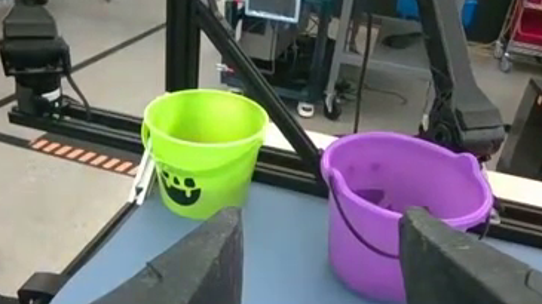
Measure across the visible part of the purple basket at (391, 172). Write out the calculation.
True size: about 14.8 cm
Edges: (331, 222), (492, 207)
Size in the image = sqrt((492 - 331)^2 + (222 - 207)^2) = 162 px
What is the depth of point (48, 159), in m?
2.15
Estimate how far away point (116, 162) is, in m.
2.18
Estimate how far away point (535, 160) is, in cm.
213.5
